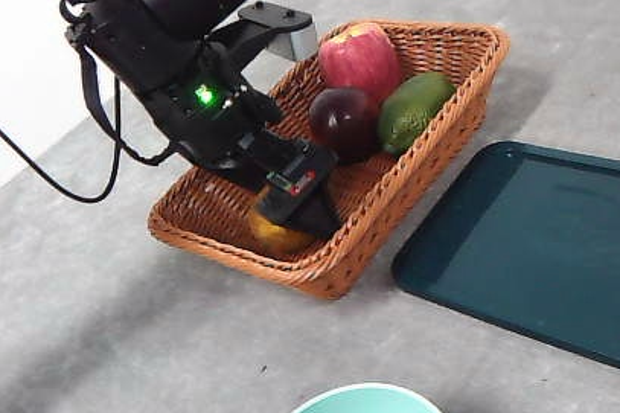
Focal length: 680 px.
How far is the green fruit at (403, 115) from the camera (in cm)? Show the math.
True size ≈ 7.4 cm
Edge pixels: (381, 143), (440, 73)
Size in pixels = √((440 - 381)² + (143 - 73)²) = 92 px
Depth = focal length · true size / size in pixels = 680 · 7.4 / 92 = 54.7 cm
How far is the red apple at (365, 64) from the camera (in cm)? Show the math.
True size ≈ 6.5 cm
Edge pixels: (326, 84), (393, 51)
Size in pixels = √((393 - 326)² + (84 - 51)²) = 75 px
Depth = focal length · true size / size in pixels = 680 · 6.5 / 75 = 58.9 cm
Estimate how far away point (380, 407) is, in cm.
38.5
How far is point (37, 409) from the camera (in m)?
0.521
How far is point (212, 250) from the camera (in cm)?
48.5
